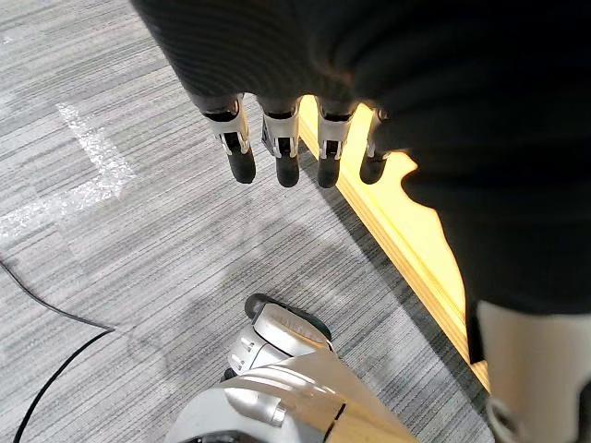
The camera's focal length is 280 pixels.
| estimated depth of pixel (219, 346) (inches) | 20.6 |
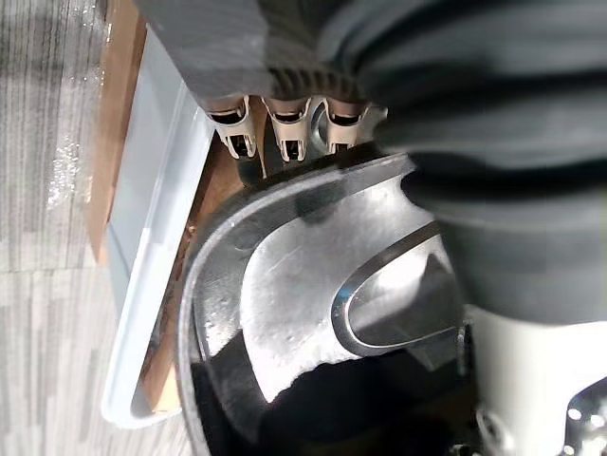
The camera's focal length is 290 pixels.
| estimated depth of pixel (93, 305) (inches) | 28.6 |
